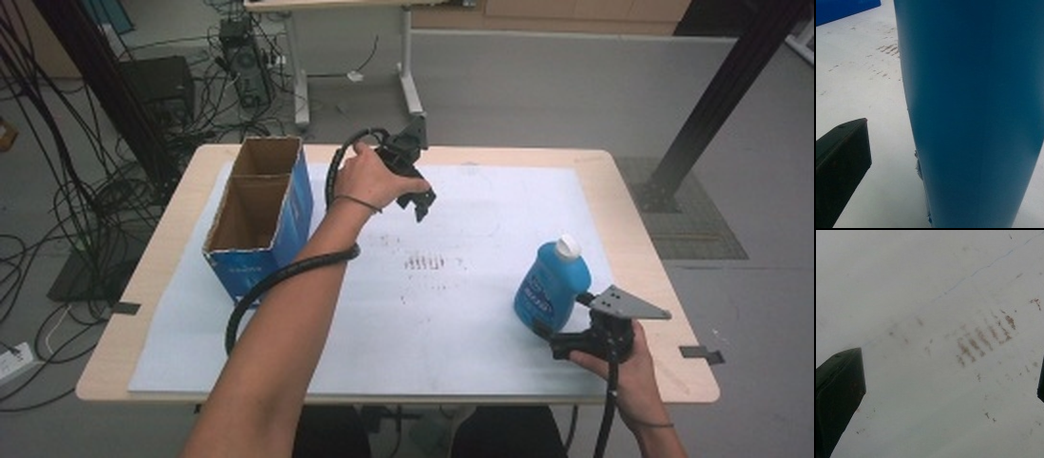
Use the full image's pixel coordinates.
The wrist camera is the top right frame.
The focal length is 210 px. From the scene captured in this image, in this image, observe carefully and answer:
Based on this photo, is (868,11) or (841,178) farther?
(868,11)

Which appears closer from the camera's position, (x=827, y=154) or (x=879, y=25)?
(x=827, y=154)

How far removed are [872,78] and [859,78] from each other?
0.064ft

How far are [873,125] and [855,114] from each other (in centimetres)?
3.3

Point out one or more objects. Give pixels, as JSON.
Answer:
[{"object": "bottle", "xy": [979, 105]}]

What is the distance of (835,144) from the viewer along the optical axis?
7.3 cm

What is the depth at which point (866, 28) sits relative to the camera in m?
0.448

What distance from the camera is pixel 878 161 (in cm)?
20.1

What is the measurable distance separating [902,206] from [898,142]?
6.7 centimetres

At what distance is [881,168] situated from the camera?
0.639 feet

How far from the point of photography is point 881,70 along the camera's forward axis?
0.316m

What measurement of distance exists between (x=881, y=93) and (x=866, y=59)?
9.9 cm

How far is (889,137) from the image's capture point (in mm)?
222

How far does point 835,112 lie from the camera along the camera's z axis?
257 millimetres

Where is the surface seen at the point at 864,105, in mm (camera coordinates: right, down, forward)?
(-79, -10, 261)

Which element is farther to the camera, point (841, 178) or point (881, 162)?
point (881, 162)

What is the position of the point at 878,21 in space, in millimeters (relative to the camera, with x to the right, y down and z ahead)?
(-115, -207, 472)

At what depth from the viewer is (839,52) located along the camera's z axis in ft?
1.217
